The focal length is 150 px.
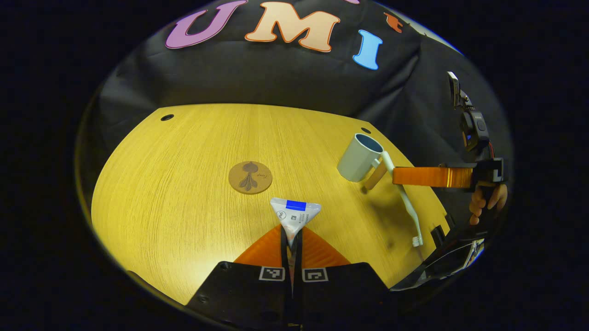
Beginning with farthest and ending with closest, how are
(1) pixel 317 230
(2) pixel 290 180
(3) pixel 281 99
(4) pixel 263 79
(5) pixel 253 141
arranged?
1. (3) pixel 281 99
2. (4) pixel 263 79
3. (5) pixel 253 141
4. (2) pixel 290 180
5. (1) pixel 317 230

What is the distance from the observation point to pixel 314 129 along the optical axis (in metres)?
0.49

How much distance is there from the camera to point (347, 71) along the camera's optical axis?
1.626 ft

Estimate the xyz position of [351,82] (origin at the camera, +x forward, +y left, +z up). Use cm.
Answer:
(53.8, -26.4, 45.4)

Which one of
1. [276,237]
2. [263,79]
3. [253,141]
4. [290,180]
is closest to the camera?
[276,237]

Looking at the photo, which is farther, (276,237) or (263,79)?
(263,79)

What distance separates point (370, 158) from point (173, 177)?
395mm

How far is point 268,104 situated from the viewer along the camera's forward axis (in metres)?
0.56

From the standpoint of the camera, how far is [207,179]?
0.24 metres

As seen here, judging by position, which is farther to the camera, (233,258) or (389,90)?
(389,90)

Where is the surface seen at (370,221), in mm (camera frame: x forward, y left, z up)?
(246, -150, -120)

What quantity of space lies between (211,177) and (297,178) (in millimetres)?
170

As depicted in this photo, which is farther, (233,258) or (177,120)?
(177,120)

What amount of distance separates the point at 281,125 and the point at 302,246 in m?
0.42

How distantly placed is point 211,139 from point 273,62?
403 millimetres

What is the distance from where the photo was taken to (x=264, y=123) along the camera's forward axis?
1.444ft

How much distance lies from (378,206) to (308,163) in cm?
19.8

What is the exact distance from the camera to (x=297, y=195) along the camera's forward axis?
0.862ft

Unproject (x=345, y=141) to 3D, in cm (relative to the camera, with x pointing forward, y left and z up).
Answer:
(47.9, -17.4, 10.5)

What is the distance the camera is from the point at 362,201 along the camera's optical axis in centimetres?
28.5

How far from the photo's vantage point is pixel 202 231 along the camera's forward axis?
6.63 inches

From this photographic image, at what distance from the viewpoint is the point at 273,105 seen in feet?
1.89

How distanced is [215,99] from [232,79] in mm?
116
